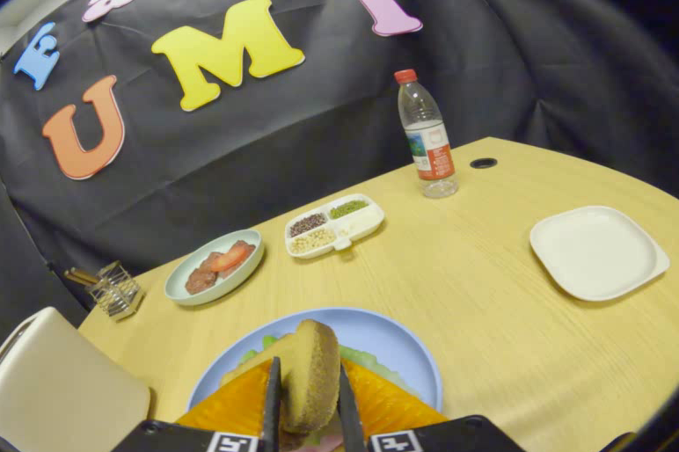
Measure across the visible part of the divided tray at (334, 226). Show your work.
Real size ~ 16.9 cm
Opposite edges: (286, 247), (381, 208)
Apparent size = sqrt((381 - 286)**2 + (247 - 208)**2) = 103 px
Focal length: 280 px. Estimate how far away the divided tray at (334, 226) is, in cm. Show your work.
Distance from the camera = focal length * real size / apparent size = 280 * 16.9 / 103 = 45.9 cm
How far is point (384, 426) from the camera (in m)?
0.074
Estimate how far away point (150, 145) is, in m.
0.641
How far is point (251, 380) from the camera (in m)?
0.114
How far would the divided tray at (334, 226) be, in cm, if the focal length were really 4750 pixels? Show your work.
Distance from the camera = focal length * real size / apparent size = 4750 * 16.9 / 103 = 779.4 cm
